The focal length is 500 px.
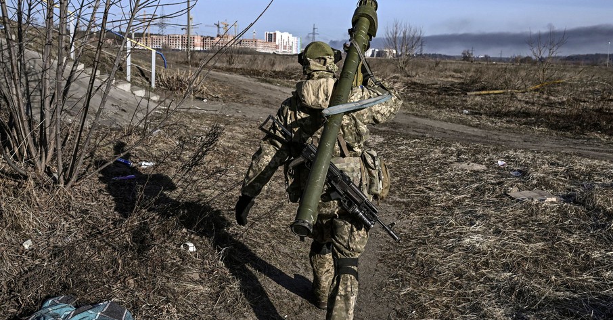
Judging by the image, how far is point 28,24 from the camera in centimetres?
395

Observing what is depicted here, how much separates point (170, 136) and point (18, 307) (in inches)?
184

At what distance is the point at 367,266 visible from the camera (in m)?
4.65

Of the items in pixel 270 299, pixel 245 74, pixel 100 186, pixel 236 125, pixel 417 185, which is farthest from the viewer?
pixel 245 74

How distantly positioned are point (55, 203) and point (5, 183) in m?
0.44

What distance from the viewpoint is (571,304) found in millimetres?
3694

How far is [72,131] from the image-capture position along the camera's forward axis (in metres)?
5.14

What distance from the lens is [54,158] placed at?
474 centimetres

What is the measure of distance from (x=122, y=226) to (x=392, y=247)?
2.60 metres

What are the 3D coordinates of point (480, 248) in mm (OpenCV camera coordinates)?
(1687, 854, 4746)

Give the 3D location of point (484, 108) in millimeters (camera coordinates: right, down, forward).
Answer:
(5814, -1665, 15865)

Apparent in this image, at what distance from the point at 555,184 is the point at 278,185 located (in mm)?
3742

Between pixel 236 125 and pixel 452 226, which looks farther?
pixel 236 125

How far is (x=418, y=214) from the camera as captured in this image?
598 centimetres

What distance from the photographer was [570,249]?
461cm

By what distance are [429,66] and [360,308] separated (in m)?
36.1

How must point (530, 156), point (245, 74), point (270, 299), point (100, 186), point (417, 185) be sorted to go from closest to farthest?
point (270, 299)
point (100, 186)
point (417, 185)
point (530, 156)
point (245, 74)

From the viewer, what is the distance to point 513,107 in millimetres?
16142

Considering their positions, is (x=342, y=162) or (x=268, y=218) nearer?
(x=342, y=162)

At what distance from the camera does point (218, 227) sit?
479 cm

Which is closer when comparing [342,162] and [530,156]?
[342,162]

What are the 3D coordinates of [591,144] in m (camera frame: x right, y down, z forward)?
(6.17, -0.33, 10.44)

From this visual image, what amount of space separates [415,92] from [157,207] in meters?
16.8
